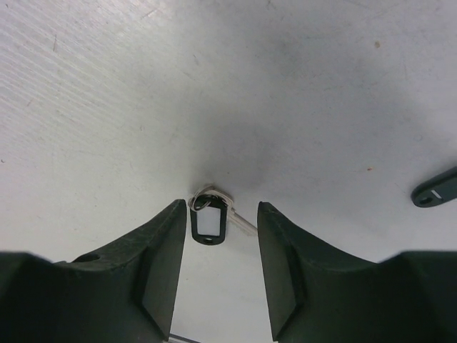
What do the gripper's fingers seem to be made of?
Black plastic or rubber

What's the z-distance of the point at (208, 223) from the camera?
17.7 centimeters

Would the tool's pointing direction hit within 4.6 centimeters of the point at (208, 223)? Answer yes or no.
yes

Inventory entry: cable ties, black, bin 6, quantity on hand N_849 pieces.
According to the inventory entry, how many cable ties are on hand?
There are N_849 pieces of cable ties on hand.

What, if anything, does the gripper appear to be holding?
Nothing, it seems

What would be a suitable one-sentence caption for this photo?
Open black gripper fingers hover over a pale grey surface near a small black-rimmed object with a light centre.

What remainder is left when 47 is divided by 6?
Dividing 47 by 6 leaves a remainder of 5.

